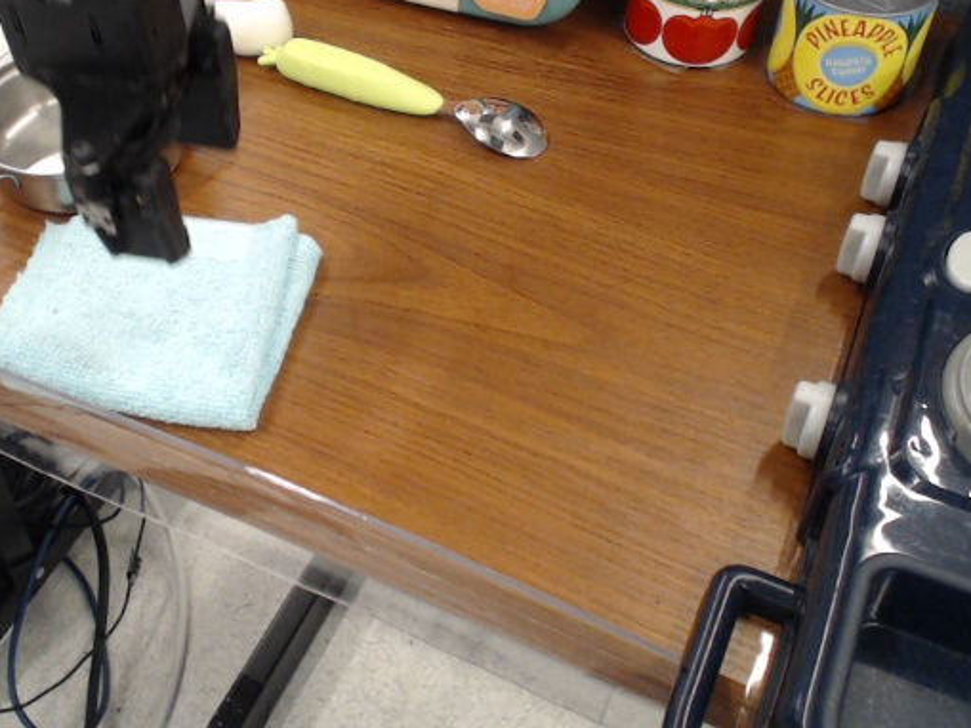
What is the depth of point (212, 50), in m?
0.392
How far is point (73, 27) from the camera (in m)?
0.340
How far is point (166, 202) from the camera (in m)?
0.361
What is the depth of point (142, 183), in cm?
34.5
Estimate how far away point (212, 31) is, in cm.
39.2
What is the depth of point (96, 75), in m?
0.352
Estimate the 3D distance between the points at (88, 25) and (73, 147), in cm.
3.6
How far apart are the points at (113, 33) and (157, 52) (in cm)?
1.4
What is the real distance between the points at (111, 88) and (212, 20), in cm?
5.9
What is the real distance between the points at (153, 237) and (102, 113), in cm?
4.3
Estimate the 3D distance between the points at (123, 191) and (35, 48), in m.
0.050
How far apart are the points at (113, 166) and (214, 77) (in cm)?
7.0
